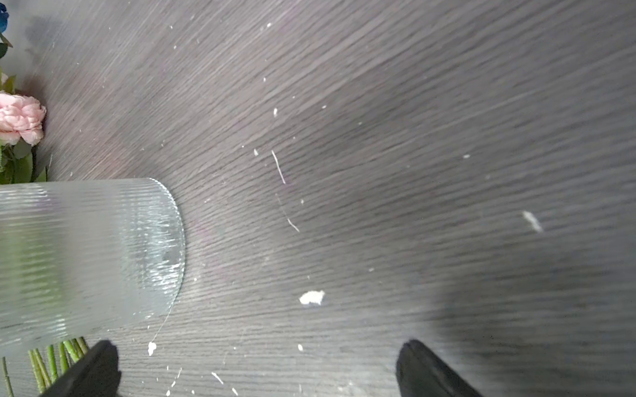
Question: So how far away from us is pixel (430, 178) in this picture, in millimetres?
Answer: 116 millimetres

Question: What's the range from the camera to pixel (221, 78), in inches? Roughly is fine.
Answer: 6 inches

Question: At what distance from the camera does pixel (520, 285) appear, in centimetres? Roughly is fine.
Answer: 11 centimetres

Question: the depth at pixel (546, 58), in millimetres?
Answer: 100 millimetres

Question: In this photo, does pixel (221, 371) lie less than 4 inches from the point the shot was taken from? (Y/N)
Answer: N

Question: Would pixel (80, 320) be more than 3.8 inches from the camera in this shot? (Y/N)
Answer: Y

